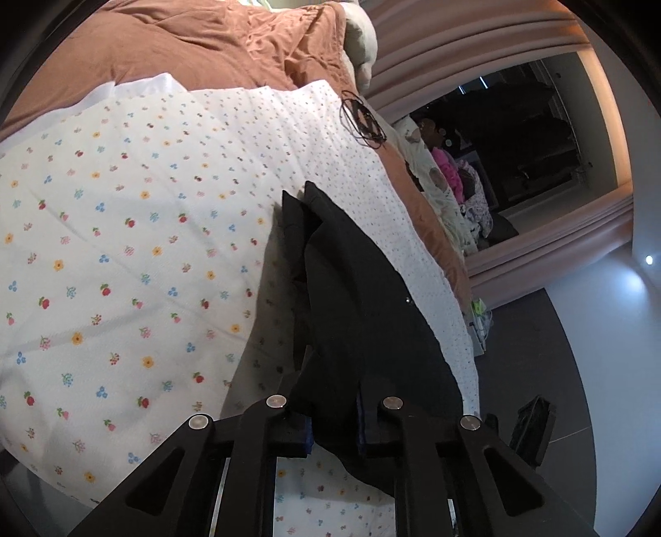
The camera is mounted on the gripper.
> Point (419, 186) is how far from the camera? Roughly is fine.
0.89 m.
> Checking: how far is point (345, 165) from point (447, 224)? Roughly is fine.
0.89 m.
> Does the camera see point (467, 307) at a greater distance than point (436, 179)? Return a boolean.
False
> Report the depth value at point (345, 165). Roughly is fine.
0.59 m.
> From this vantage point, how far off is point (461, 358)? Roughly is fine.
0.84 m.
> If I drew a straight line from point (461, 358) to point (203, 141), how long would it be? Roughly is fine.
0.99 m.
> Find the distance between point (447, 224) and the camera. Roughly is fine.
1.25 m.
